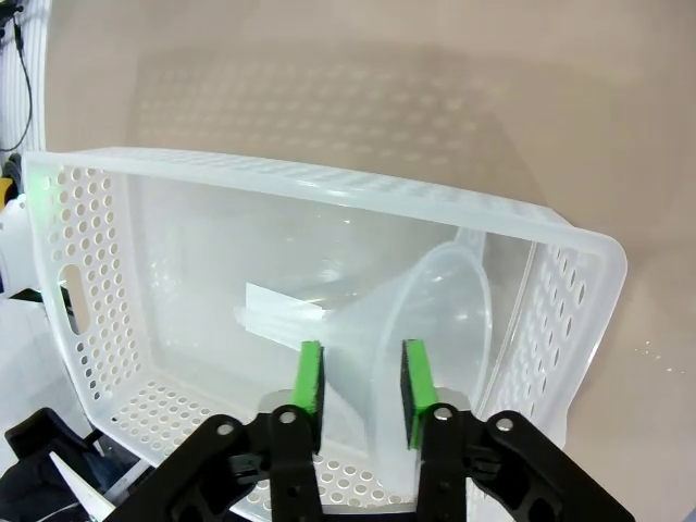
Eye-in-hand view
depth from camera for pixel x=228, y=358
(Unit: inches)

10.6 in.

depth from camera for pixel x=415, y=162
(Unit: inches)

6.9 in.

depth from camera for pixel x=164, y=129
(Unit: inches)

8.6 in.

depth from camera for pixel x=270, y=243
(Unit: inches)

8.7 in.

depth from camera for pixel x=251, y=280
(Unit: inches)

9.3 in.

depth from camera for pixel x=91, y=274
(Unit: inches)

9.2 in.

